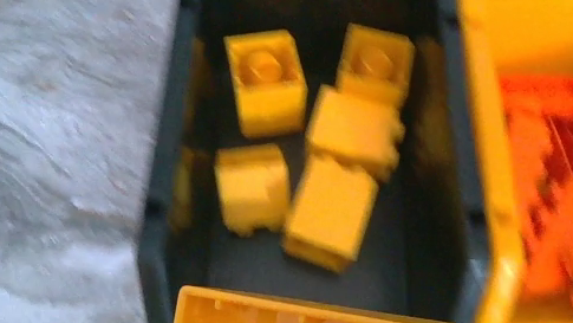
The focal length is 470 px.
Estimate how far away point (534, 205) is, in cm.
22.1
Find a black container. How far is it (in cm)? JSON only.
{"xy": [422, 264], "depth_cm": 20.9}
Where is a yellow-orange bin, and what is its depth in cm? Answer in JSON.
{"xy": [527, 21], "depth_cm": 22.8}
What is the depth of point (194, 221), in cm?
19.4
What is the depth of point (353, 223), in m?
0.206
